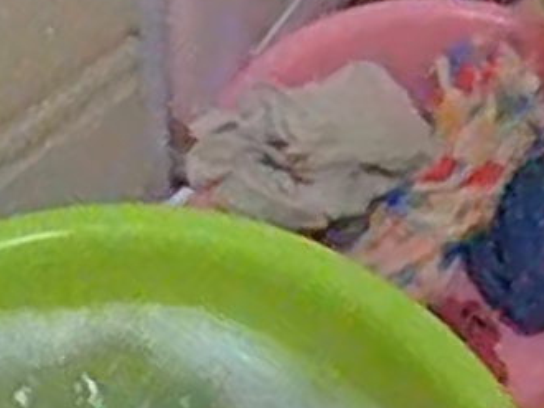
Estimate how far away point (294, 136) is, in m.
0.796
